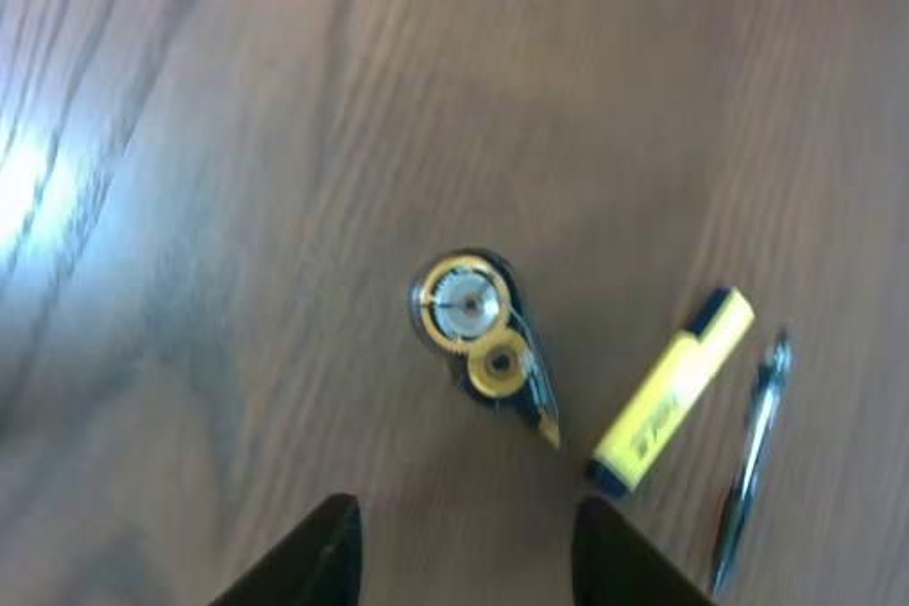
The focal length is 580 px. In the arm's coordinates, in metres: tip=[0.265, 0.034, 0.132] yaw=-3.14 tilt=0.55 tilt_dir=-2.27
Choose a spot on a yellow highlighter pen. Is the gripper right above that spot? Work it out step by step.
Yellow highlighter pen: at (630, 446)
Spot straight below the gripper: (323, 389)
Error right in the image ≈ 0.139 m
Error up in the image ≈ -0.030 m
Image right, in the arm's axes = (cos(yaw), sin(yaw)) = (cos(-3.14), sin(-3.14)) = (-1.000, -0.002)
Image up, in the arm's axes = (-sin(yaw), cos(yaw)) = (0.002, -1.000)
Move = error right * image right + error up * image up = 0.139 * (-1.000, -0.002) + (-0.030) * (0.002, -1.000) = (-0.139, 0.030) m
Goal = tip + move = (0.265, 0.034) + (-0.139, 0.030) = (0.126, 0.064) m
Distance to move = sqrt((-0.139)^2 + 0.030^2) = 0.142 m
Lined up (within 0.02 m)? 0.142 >= 0.02, so no
